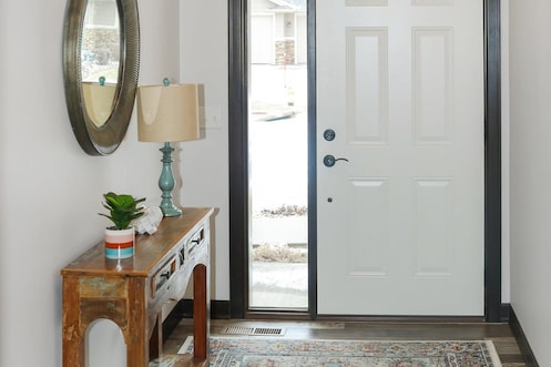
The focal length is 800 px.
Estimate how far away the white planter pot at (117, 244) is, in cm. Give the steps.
Endpoints: (119, 229), (119, 261)
Actual size ≈ 10.9 cm
Apparent size = 261 - 229 = 32 px
Depth = focal length × actual size / apparent size = 800 × 10.9 / 32 = 272.5 cm
